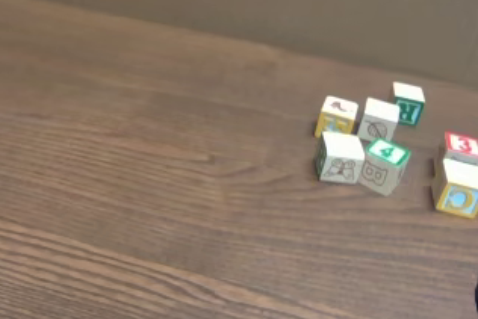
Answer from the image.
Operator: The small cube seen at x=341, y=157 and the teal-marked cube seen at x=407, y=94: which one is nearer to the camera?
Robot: The small cube
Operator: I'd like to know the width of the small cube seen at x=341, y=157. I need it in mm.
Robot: 35 mm
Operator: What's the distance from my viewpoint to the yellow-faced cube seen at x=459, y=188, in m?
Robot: 0.372 m
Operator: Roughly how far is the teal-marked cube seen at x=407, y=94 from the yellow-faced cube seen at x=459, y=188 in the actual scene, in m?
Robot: 0.136 m
